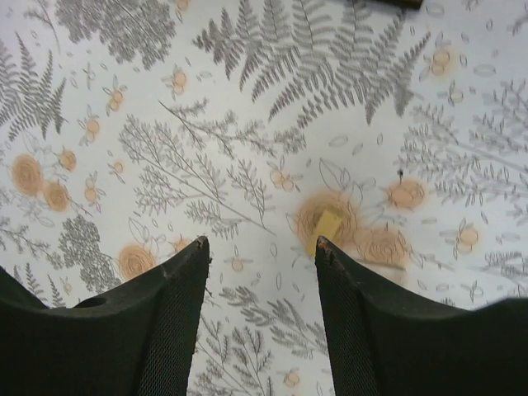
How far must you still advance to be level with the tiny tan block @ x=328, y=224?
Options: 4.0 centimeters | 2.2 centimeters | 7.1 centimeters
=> 4.0 centimeters
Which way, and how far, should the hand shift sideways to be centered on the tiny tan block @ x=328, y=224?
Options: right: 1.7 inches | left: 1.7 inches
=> right: 1.7 inches
